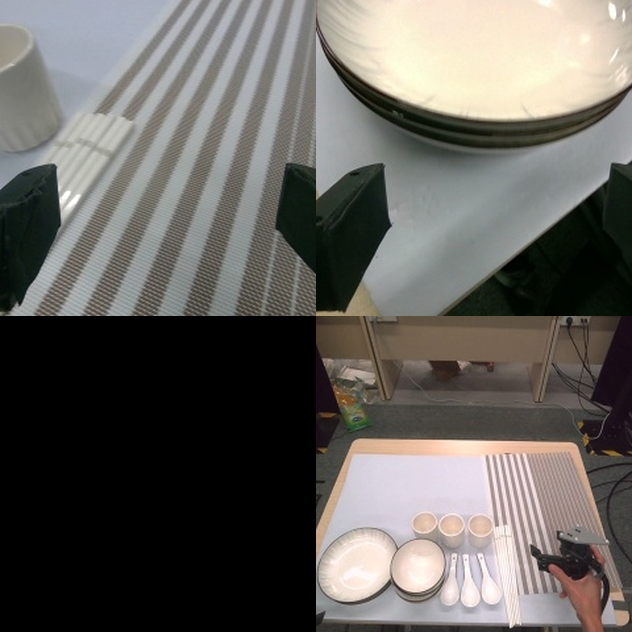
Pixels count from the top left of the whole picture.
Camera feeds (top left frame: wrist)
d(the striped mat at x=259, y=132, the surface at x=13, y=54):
18.5 cm
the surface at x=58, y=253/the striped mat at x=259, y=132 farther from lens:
the striped mat at x=259, y=132
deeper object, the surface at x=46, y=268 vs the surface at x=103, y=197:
the surface at x=103, y=197
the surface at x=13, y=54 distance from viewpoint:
19.7 cm
